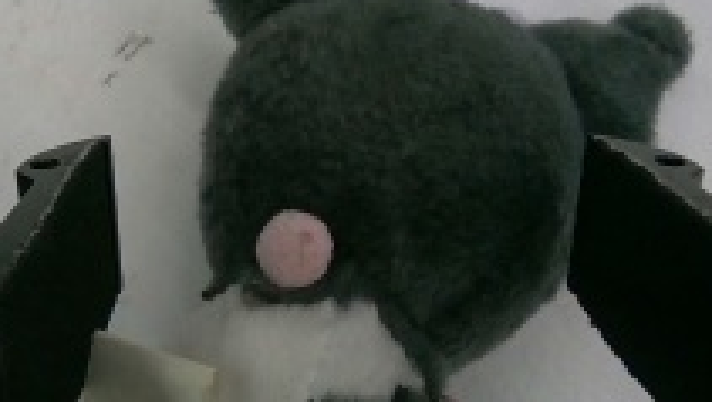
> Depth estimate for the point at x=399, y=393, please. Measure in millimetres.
76
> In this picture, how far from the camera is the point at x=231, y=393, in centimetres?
7.1
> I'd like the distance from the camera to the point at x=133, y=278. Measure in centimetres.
14.3
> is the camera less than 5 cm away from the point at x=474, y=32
no
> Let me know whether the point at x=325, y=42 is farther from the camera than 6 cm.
yes
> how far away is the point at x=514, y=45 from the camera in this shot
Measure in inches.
3.5
